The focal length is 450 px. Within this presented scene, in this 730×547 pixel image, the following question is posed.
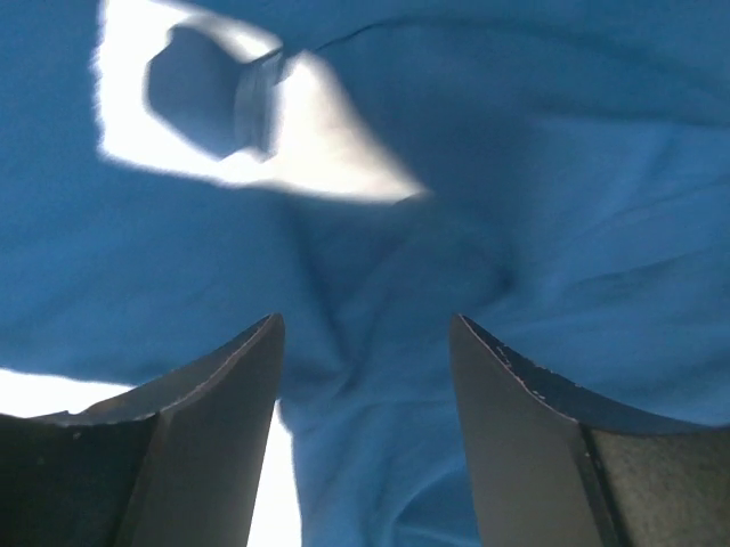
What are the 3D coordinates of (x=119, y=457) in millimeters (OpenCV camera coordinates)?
(-30, 22, 54)

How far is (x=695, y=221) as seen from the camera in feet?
0.599

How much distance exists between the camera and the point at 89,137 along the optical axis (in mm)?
217

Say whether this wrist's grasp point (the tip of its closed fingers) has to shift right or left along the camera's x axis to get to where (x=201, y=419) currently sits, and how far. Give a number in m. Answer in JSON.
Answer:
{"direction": "left", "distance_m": 0.028}

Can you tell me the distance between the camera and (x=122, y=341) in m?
0.233

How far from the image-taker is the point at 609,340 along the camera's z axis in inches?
7.91

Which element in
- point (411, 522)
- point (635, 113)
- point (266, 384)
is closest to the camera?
point (266, 384)

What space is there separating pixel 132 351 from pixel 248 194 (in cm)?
10.6

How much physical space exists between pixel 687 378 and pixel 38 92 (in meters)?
0.333

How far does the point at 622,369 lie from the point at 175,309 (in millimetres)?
217

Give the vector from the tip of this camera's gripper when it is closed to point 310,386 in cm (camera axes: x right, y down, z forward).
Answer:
(-2.6, 3.6, 7.1)

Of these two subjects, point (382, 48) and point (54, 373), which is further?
point (54, 373)

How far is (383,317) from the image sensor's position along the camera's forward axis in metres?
0.212

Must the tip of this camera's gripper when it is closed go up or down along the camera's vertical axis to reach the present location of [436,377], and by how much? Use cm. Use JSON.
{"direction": "down", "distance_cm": 2.9}

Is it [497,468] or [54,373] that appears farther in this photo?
[54,373]

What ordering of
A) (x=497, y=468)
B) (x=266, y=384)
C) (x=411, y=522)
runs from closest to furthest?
(x=497, y=468) → (x=266, y=384) → (x=411, y=522)

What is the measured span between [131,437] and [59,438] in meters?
0.013

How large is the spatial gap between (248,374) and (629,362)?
17.6 cm

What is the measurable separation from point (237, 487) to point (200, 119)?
0.170 metres

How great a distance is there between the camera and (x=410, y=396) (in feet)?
0.710

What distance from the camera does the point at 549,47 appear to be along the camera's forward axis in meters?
0.182

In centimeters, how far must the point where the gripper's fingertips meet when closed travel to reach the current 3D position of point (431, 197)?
8.0

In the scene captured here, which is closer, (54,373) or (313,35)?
(313,35)

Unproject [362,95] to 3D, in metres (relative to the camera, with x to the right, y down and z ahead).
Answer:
(-0.002, -0.081, 0.195)

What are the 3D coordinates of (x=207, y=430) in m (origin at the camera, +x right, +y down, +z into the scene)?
(-0.029, 0.028, 0.082)

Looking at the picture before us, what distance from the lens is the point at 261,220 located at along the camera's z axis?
21.2 cm

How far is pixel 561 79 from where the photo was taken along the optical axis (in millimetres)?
183
